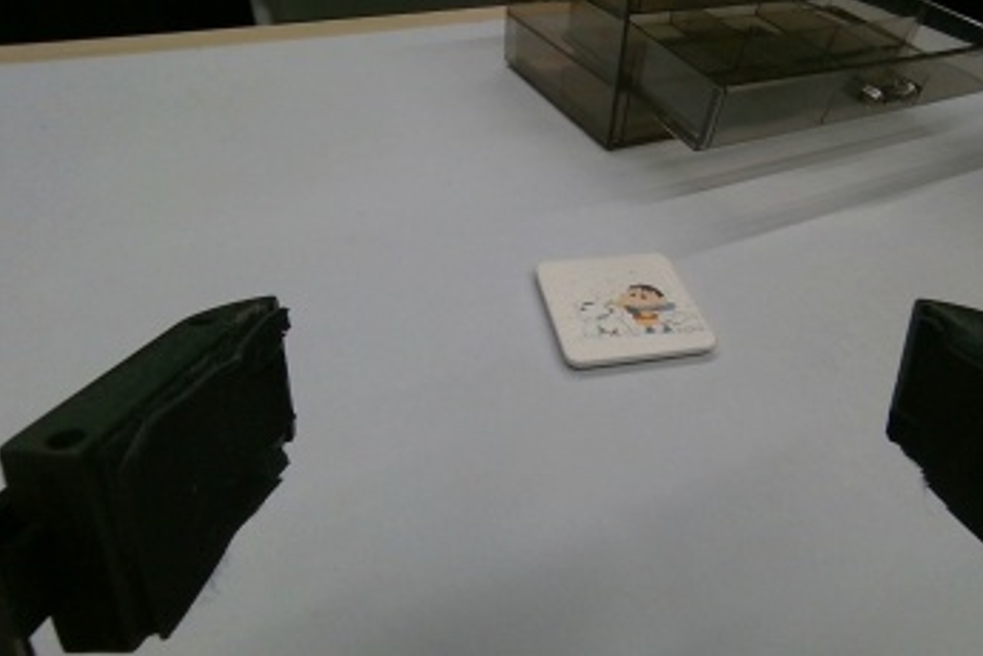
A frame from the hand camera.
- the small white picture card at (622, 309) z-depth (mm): 236
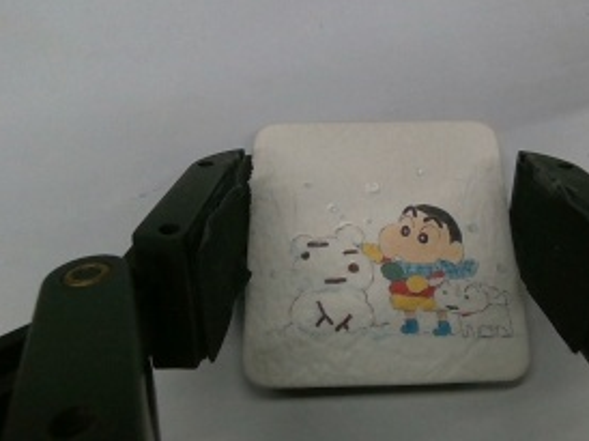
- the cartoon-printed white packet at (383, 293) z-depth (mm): 85
